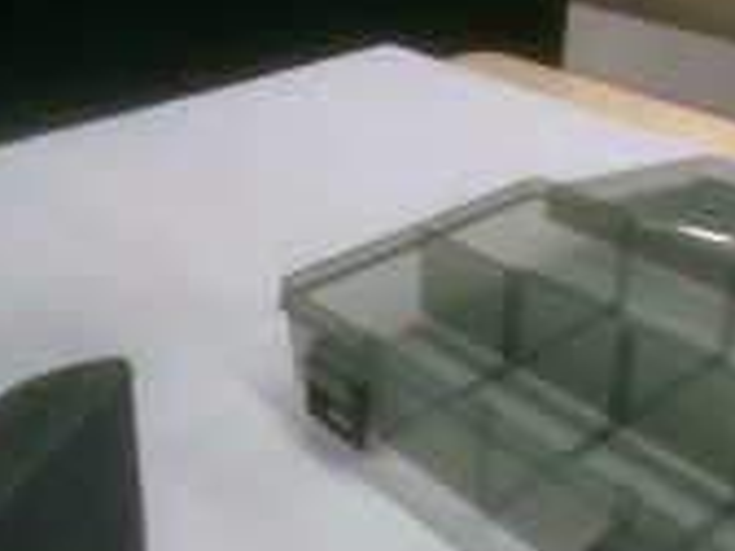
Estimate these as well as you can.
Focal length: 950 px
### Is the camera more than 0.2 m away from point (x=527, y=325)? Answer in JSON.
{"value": true}

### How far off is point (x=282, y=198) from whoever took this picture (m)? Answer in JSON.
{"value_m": 0.478}

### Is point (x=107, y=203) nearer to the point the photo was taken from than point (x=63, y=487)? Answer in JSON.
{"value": false}

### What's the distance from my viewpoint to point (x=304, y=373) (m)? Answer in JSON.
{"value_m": 0.329}

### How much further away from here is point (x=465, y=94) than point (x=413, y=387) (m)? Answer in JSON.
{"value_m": 0.332}

